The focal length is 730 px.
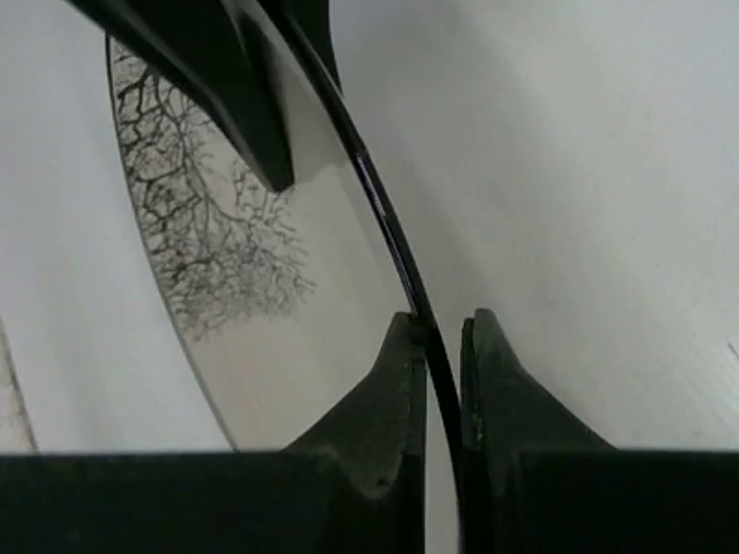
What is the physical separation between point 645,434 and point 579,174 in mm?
100

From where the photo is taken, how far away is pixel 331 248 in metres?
0.189

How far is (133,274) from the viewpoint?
0.358m

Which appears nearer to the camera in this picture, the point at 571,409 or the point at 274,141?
the point at 274,141

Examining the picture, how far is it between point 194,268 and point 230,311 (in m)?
0.018

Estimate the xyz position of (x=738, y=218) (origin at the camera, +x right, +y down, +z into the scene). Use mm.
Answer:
(132, -20, 246)

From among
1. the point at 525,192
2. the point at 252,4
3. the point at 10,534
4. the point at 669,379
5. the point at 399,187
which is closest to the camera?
the point at 10,534

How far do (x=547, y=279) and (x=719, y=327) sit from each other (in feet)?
0.208

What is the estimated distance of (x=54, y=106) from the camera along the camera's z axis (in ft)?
1.369

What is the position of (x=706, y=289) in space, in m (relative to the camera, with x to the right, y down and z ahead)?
(0.118, 0.005, 0.245)

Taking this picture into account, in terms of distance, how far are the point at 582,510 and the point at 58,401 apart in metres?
0.361

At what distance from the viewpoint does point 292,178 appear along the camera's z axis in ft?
0.622

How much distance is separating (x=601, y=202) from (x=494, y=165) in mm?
47

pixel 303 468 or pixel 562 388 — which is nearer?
pixel 303 468

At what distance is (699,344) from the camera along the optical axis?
0.793 ft

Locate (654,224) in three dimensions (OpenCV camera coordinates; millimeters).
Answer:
(105, -19, 258)

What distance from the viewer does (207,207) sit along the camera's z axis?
215 mm

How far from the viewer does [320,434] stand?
89mm

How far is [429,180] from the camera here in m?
0.303

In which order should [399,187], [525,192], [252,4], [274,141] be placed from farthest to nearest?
[399,187]
[525,192]
[274,141]
[252,4]

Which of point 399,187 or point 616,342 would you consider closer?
point 616,342

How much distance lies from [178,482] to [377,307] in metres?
0.148

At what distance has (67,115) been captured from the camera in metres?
0.411
